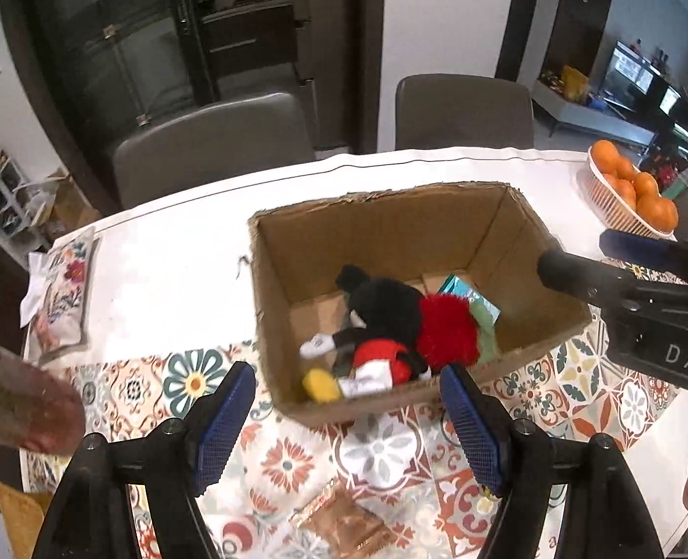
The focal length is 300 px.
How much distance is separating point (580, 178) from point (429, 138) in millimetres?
366

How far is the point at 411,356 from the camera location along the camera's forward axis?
0.202m

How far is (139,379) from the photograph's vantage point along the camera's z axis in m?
0.301

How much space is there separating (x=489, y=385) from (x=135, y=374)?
16.83 inches

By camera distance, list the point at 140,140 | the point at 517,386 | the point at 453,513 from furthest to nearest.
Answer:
the point at 140,140, the point at 517,386, the point at 453,513

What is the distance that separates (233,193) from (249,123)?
4.90 inches

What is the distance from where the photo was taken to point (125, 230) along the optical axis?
1.430 feet

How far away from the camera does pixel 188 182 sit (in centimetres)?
48.1

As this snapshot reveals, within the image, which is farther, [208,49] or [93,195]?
[93,195]

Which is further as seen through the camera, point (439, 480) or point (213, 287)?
point (213, 287)

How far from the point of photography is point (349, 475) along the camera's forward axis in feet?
0.839

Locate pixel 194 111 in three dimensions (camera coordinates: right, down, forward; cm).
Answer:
(-26.2, -29.7, 42.8)

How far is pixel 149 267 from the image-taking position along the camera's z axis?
1.284ft

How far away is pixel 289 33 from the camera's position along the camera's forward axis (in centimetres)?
209.3

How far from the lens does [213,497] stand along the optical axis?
0.778ft

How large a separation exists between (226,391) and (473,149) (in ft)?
1.950

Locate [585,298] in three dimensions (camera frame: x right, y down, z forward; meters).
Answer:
(0.101, 0.007, 0.097)
